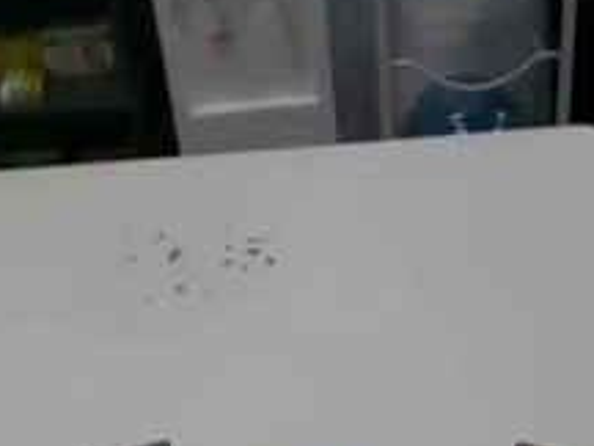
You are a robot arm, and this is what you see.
The segment joining the surface at <460, 411> and the surface at <356, 425> has a length of 2.2 inches.
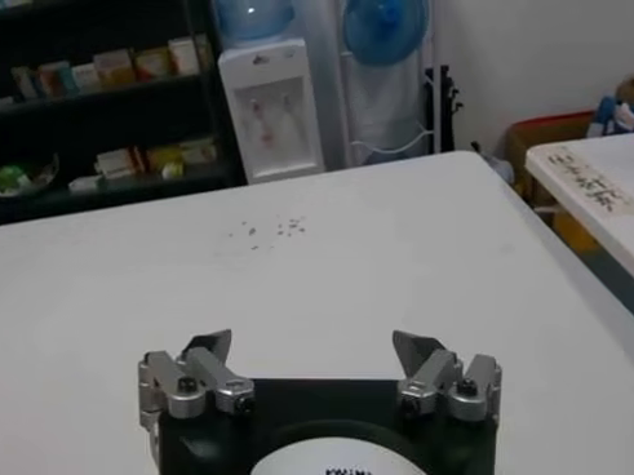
The segment joining the surface at <252, 165> and the surface at <54, 43> has a length of 38.8 inches.
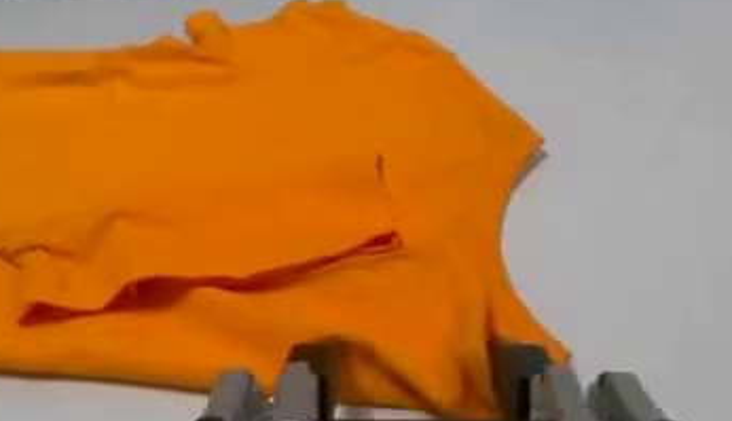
The segment joining the surface at <174, 405> and the surface at <199, 66> has a length of 10.6 inches.
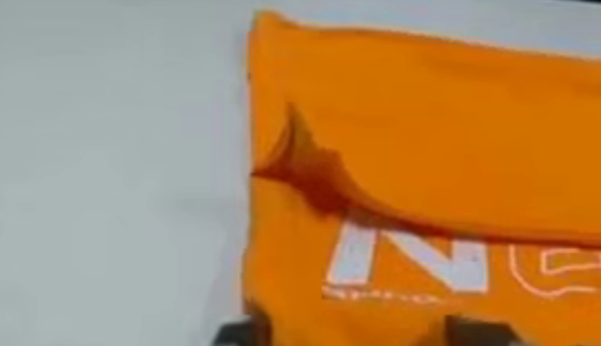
The segment joining the surface at <495, 174> and the surface at <599, 273> has a length of 3.0 inches.
